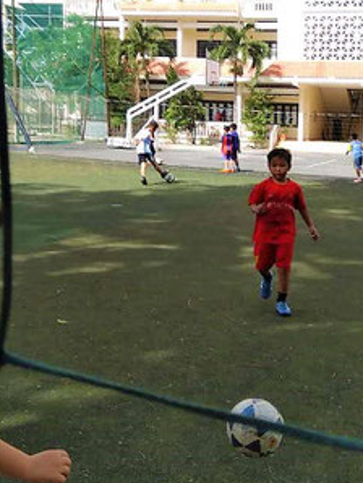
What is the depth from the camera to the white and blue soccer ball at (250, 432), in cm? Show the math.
Edges: (254, 397), (254, 455)
Physical span parallel to the image plane ~ 23.7 cm
Span in the image = 455 - 397 = 58 px
Focal length ~ 740 px
Distance = focal length * physical span / span in the image = 740 * 23.7 / 58 = 302.4 cm
